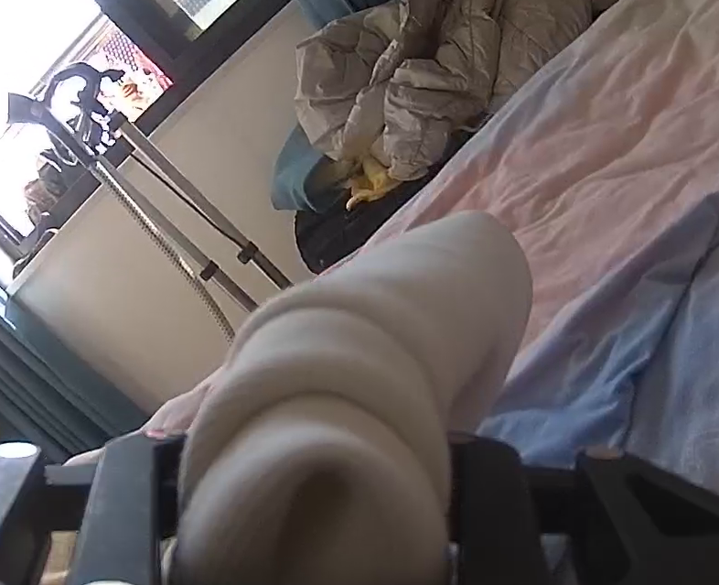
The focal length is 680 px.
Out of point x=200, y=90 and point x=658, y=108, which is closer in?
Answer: point x=658, y=108
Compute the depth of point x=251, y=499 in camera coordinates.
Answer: ~7.1 cm
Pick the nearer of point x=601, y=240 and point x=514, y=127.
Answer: point x=601, y=240
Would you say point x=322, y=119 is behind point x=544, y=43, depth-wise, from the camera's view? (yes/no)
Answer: yes
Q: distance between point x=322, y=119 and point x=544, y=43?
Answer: ~49.5 cm
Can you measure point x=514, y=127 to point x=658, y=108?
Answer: ~14.8 cm
